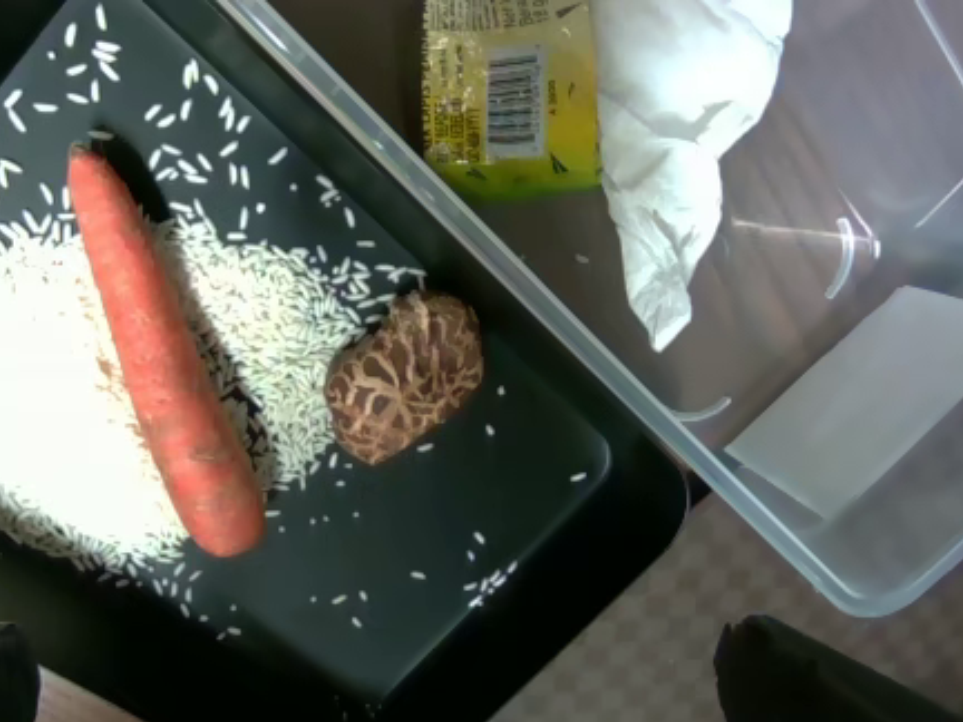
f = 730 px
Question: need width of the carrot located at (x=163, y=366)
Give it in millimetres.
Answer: 24 mm.

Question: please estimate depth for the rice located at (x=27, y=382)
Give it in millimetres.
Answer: 239 mm.

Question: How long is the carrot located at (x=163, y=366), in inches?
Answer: 5.2 in.

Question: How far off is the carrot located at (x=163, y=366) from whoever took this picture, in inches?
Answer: 8.7 in.

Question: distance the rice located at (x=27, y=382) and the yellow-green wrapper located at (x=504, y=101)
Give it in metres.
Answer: 0.175 m.

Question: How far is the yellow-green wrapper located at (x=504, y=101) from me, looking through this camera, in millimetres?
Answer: 211 mm.

